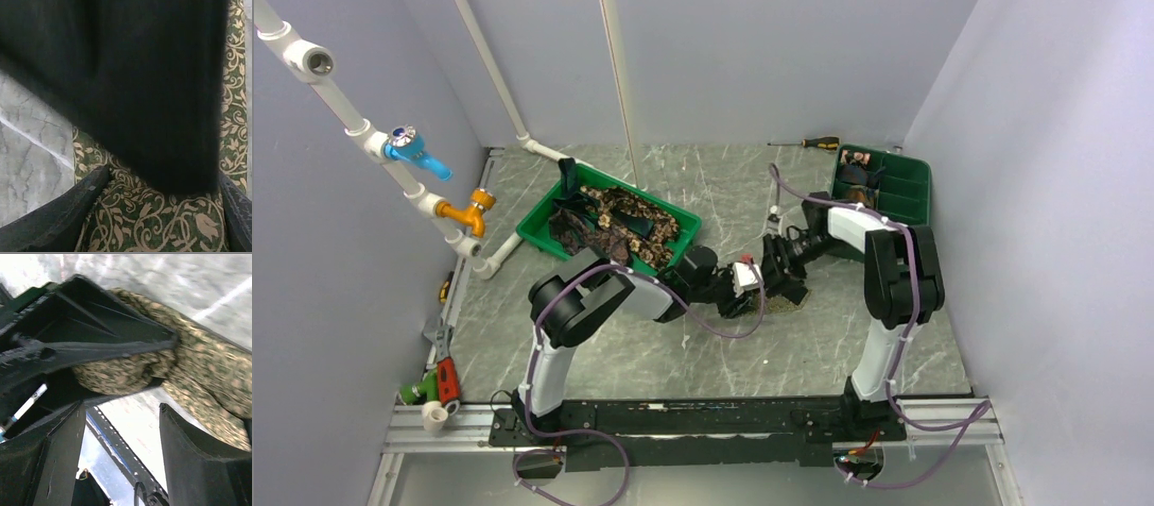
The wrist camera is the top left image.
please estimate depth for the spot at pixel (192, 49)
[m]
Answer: I'd say 0.063 m.
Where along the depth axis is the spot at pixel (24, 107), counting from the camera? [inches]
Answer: Close to 7.0 in.
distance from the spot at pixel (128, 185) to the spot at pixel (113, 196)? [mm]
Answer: It comes to 8 mm.
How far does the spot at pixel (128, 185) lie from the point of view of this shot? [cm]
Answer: Its depth is about 12.3 cm.
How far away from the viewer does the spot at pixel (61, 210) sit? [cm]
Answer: The spot at pixel (61, 210) sits about 10.0 cm away.
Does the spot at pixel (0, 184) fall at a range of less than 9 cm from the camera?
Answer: No
